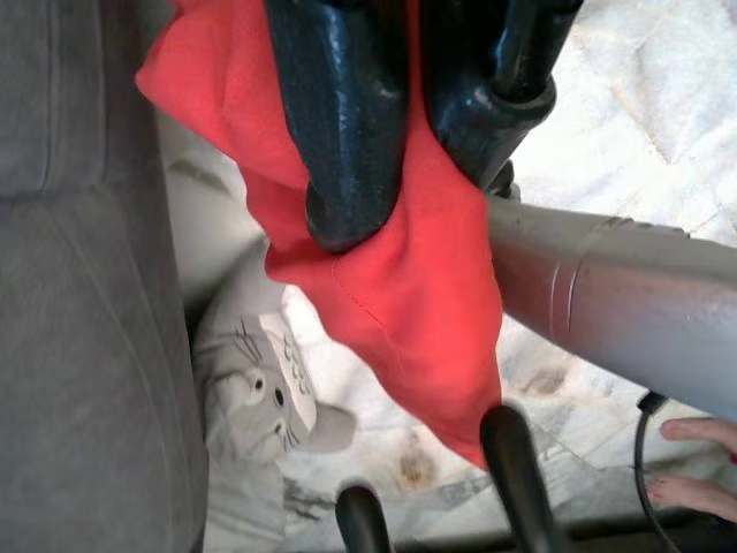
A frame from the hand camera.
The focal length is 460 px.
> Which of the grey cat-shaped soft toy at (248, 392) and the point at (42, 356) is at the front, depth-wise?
The point at (42, 356)
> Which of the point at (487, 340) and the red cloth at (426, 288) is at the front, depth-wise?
The red cloth at (426, 288)
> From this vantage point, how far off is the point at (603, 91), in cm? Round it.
80 centimetres
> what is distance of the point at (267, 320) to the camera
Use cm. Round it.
81 centimetres
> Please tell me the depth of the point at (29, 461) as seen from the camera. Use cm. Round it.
40 centimetres
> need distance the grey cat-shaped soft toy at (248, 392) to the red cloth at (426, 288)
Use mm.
749 millimetres
